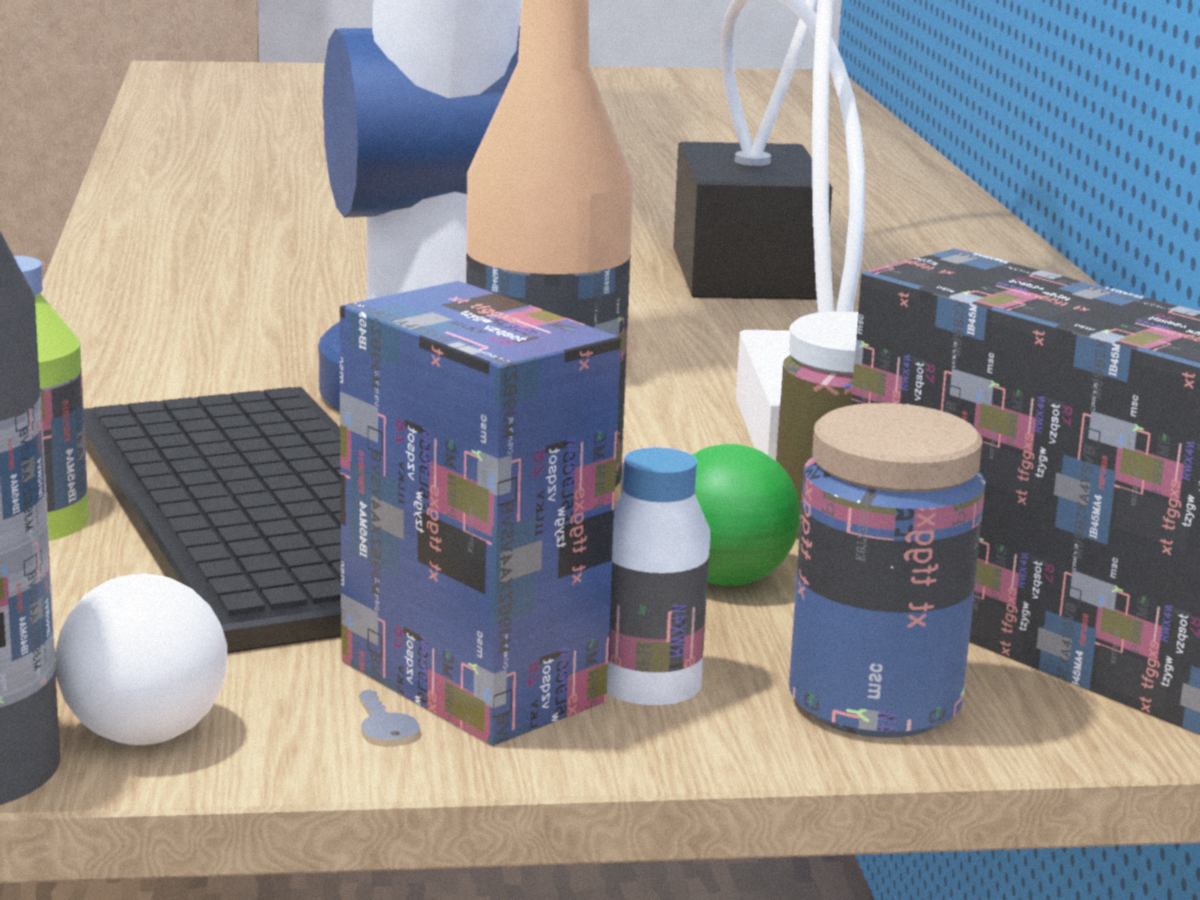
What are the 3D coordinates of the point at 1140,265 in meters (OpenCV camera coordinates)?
(0.363, -0.124, 1.487)

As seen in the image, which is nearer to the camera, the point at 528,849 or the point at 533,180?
the point at 528,849

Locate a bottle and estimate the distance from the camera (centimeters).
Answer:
(658, 580), 90.5 centimeters

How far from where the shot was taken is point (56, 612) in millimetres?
990

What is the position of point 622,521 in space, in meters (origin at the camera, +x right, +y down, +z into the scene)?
(0.009, 0.029, 0.908)

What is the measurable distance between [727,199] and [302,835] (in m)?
0.736

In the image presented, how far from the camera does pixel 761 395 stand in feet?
3.921

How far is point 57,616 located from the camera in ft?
3.235

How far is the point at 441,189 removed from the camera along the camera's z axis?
1206 mm

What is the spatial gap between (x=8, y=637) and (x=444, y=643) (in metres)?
0.175

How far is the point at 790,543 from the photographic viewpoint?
3.366 feet

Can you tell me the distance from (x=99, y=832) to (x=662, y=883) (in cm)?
145.3

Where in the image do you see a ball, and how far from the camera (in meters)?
(141, 659), 0.840 meters

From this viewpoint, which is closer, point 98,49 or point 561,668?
point 561,668

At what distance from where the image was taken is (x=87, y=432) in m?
1.174

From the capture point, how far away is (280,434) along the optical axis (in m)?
1.169

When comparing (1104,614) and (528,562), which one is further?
(1104,614)

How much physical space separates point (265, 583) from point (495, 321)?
186 mm

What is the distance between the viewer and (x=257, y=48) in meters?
2.602
